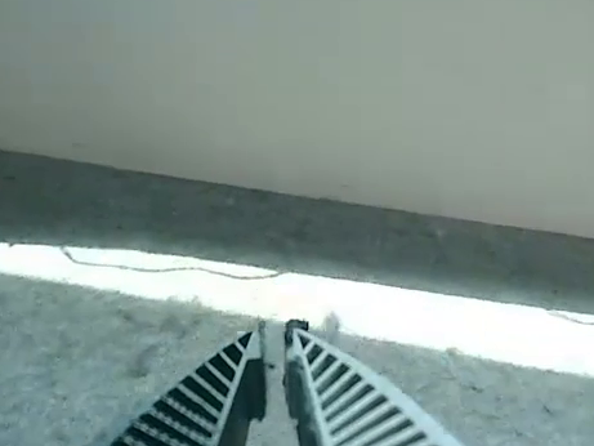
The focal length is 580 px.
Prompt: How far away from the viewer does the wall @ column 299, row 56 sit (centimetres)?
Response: 45.7

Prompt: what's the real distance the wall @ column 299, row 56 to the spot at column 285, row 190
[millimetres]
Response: 118

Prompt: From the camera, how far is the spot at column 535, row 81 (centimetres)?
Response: 45.4

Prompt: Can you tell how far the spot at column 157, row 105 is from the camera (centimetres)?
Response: 48.5

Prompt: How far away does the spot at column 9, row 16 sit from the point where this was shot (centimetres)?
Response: 45.5

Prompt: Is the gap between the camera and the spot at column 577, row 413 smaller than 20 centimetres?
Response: no

